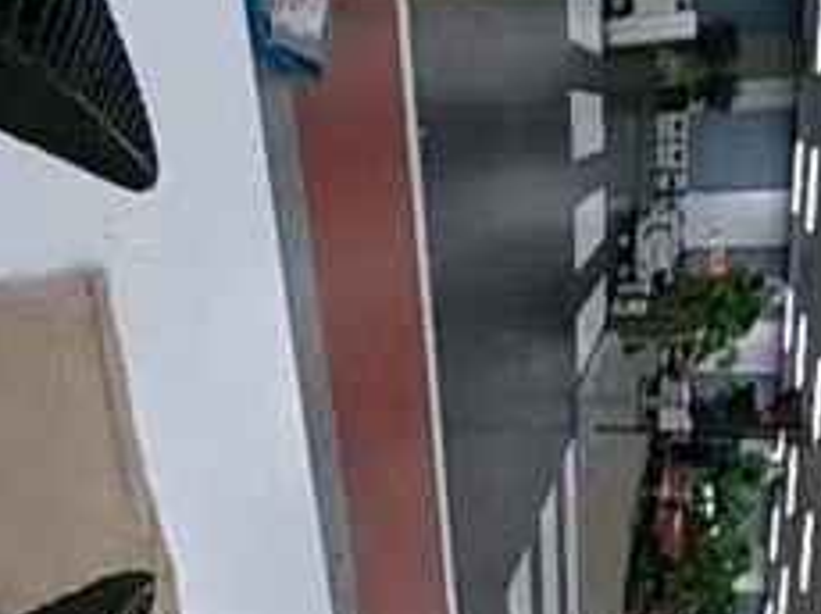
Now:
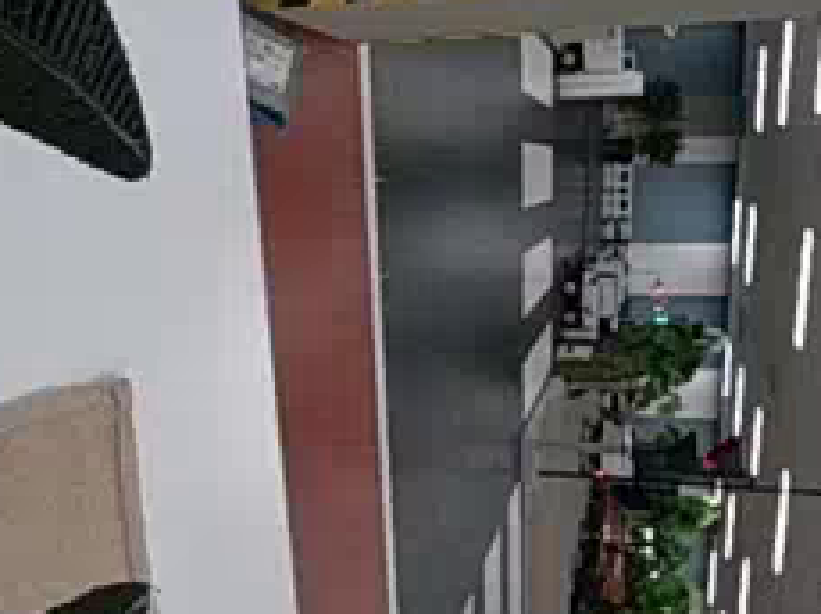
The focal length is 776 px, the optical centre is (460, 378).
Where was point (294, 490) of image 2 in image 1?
[345, 445]
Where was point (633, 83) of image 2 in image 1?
[687, 25]
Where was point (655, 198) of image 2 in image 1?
[711, 146]
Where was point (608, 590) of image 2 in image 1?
[668, 546]
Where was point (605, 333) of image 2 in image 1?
[659, 287]
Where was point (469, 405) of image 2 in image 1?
[521, 363]
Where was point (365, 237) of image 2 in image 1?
[409, 192]
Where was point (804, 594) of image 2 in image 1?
out of view
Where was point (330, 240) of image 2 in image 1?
[373, 196]
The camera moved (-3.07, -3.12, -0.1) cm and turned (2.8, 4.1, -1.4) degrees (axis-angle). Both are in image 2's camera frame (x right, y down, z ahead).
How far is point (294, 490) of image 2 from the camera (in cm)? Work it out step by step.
Same point in image 1: (345, 445)
Lens distortion: small
Without the rotation = (345, 445) rotated by (-2.8, -4.1, 1.4) degrees = (285, 481)
Shift in x = 285 - 294 = -9 px, too small to triangulate
Depth ≈ 240.9 cm
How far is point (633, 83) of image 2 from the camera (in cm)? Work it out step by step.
Same point in image 1: (687, 25)
Lens distortion: small
Without the rotation = (687, 25) rotated by (-2.8, -4.1, 1.4) degrees = (632, 80)
Shift in y = 80 - 83 = -3 px, too small to triangulate
Depth ≈ 845.6 cm
